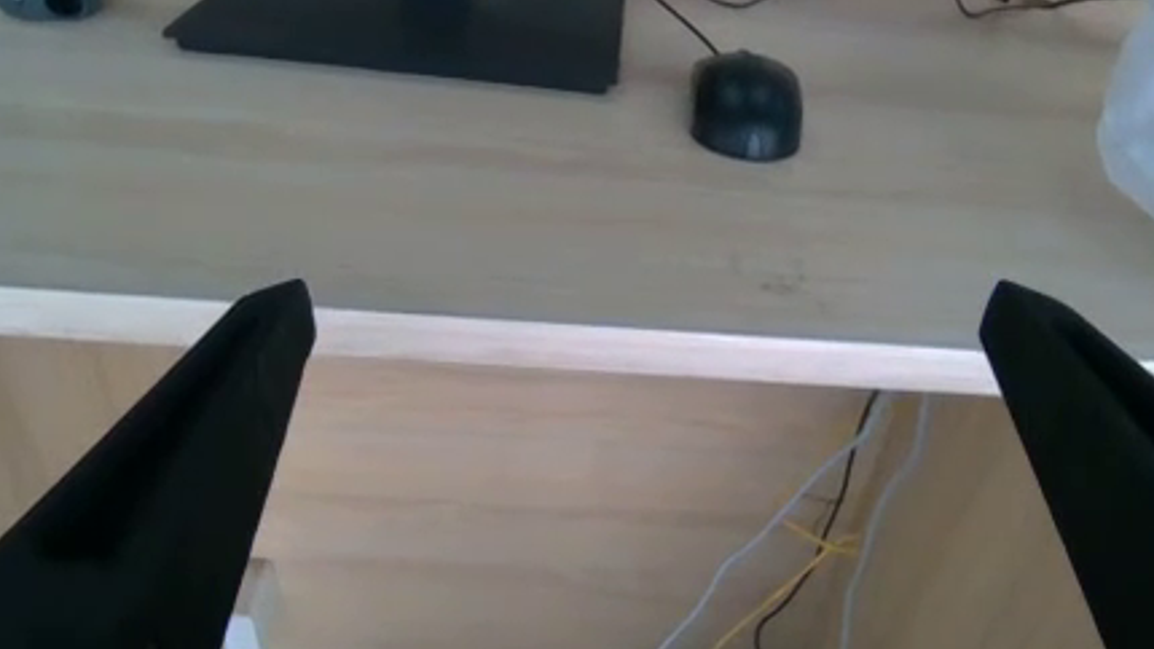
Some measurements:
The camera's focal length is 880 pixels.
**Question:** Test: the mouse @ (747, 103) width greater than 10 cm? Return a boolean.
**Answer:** false

